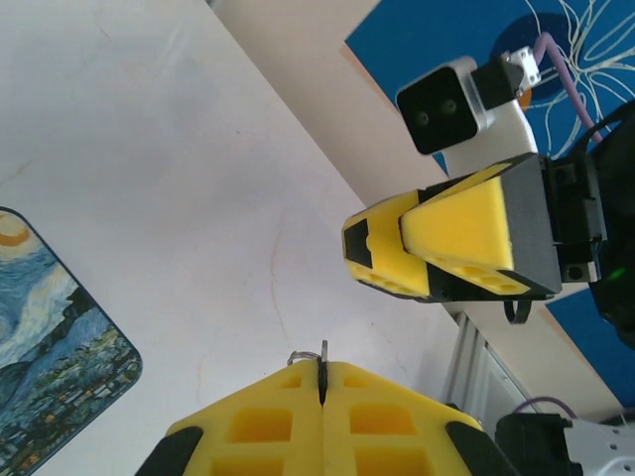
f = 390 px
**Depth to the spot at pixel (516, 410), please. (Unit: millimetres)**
Approximately 670 mm

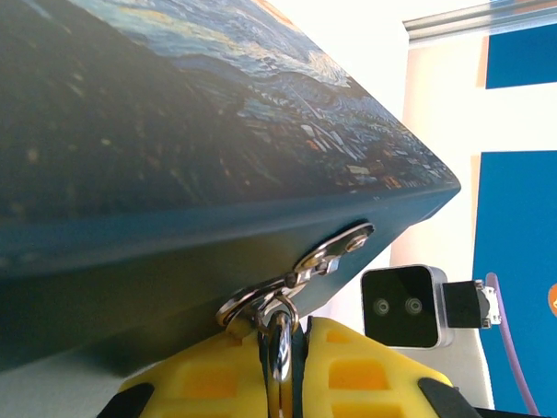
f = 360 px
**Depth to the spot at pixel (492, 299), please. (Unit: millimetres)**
Approximately 188 mm

